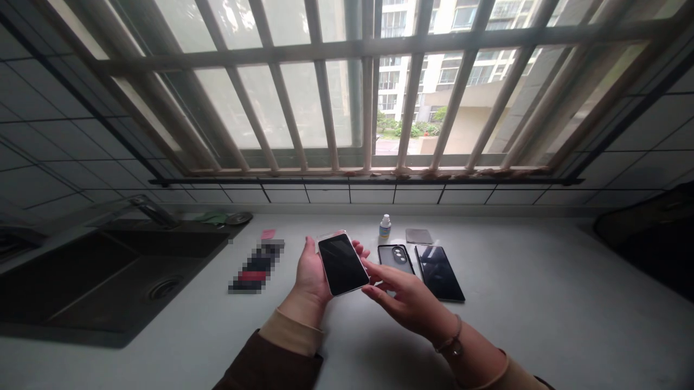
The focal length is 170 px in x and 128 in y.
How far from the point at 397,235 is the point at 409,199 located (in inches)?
6.82

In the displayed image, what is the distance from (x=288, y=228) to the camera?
23.36 inches

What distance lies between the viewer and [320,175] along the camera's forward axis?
56.5cm

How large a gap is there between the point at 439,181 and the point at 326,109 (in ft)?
1.370

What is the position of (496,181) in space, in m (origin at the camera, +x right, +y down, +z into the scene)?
(0.434, -0.058, 0.525)

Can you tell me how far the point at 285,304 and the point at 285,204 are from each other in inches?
16.83

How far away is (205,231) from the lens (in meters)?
0.588

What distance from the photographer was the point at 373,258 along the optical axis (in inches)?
18.11

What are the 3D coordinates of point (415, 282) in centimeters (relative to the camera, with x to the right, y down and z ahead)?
(10.0, 18.3, 27.5)

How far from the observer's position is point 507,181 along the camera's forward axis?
1.716 feet

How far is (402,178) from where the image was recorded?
1.764ft

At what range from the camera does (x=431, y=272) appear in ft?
1.370

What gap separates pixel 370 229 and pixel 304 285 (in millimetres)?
307

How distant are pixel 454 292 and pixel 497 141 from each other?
0.756 metres

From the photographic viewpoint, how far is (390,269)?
0.301m

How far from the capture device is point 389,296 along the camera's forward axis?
0.882ft

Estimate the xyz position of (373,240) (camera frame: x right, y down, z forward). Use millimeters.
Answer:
(65, 181, 530)
